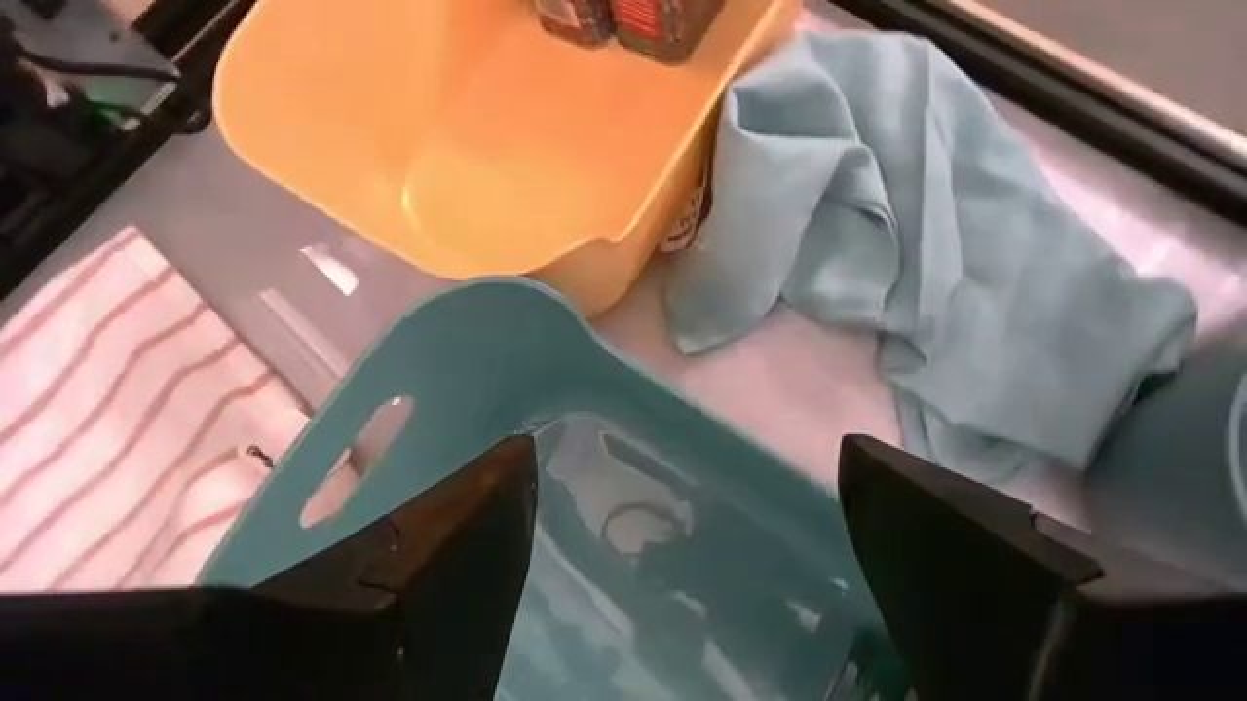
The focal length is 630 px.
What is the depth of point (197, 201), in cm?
39.8
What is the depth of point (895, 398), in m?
0.302
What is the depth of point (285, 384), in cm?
35.0
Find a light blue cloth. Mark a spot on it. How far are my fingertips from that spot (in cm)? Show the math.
Where the fingertips would meet: pixel (695, 457), depth ≈ 10.9 cm
Light blue cloth: pixel (916, 293), depth ≈ 27.4 cm
Ahead = object depth - fingertip depth = 27.4 - 10.9 = 16.5 cm
Right of the fingertips ≈ 11.2 cm
Down from the fingertips ≈ -4.4 cm
Total distance = √(ahead² + right² + down²) = √(16.5² + 11.2² + (-4.4)²) = 20.4 cm
